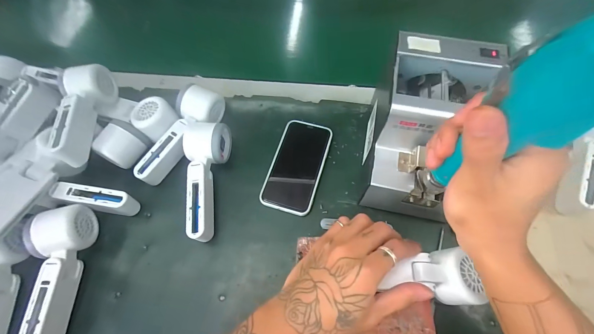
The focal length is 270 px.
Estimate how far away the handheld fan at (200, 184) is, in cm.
37.2
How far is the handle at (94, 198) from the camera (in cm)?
36.7
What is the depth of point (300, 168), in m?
0.401
